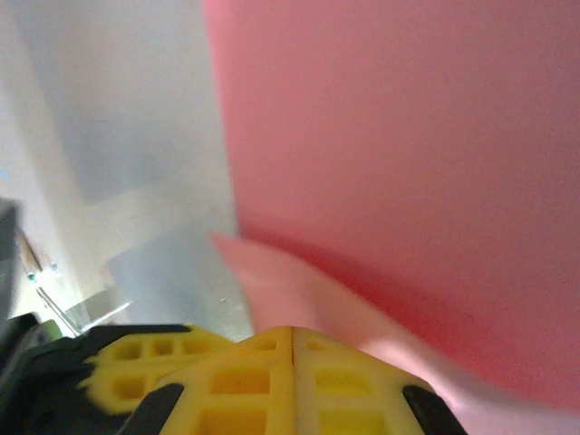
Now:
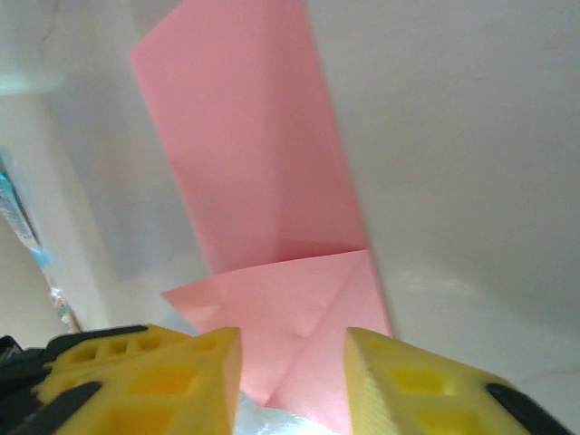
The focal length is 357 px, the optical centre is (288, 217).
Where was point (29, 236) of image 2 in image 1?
out of view
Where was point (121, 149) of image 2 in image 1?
[87, 32]
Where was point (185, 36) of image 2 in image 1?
out of view
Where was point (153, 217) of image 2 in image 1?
[132, 147]
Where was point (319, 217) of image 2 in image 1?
[476, 215]
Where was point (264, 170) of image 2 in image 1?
[371, 103]
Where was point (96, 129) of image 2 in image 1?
out of view
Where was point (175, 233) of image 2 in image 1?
[164, 176]
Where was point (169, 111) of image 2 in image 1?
out of view
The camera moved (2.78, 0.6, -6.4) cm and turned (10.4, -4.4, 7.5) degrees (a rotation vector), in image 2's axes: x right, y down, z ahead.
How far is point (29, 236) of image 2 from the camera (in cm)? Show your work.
Match in image 1: out of view, so can't triangulate
Depth by eye ≈ 49.6 cm
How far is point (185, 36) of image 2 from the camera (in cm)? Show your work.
Match in image 1: out of view, so can't triangulate
Depth by eye ≈ 13.5 cm
